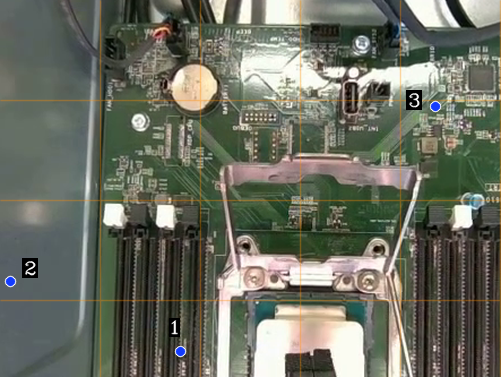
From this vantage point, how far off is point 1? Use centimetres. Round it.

19

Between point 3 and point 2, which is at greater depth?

point 3

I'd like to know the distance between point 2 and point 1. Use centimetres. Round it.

8

